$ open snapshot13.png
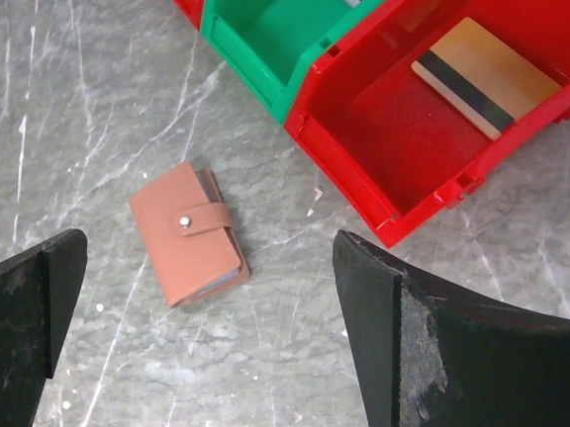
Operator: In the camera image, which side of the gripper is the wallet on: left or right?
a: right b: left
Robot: b
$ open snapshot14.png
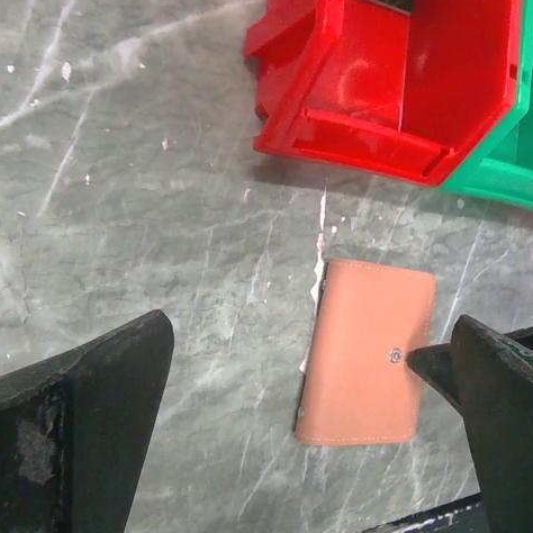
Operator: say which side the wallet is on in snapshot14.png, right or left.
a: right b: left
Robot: a
